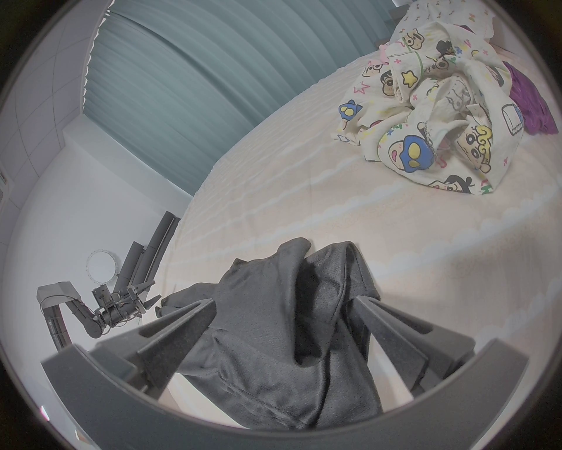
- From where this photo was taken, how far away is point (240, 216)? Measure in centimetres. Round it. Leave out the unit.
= 34
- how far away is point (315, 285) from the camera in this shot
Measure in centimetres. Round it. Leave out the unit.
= 13
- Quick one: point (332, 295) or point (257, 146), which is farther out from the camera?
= point (257, 146)
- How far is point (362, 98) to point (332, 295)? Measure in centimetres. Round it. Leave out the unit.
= 25
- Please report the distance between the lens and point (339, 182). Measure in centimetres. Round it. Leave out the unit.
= 19
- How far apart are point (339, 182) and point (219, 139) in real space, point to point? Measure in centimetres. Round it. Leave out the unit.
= 175
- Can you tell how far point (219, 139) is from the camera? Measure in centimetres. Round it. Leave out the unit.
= 149
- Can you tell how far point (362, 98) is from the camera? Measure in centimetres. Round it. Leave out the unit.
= 16
